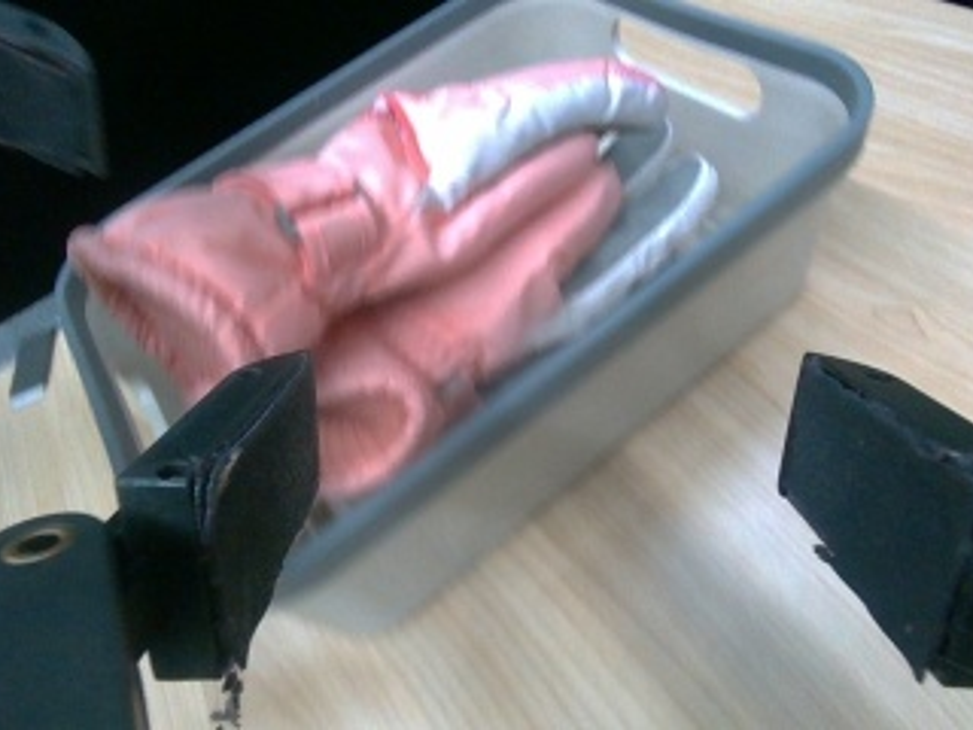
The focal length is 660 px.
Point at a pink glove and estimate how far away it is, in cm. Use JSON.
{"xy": [223, 266], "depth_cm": 17.1}
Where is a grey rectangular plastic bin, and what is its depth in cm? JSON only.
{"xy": [807, 89], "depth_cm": 23.1}
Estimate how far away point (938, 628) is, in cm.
6.9
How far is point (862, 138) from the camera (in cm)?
20.2
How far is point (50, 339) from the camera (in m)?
0.381
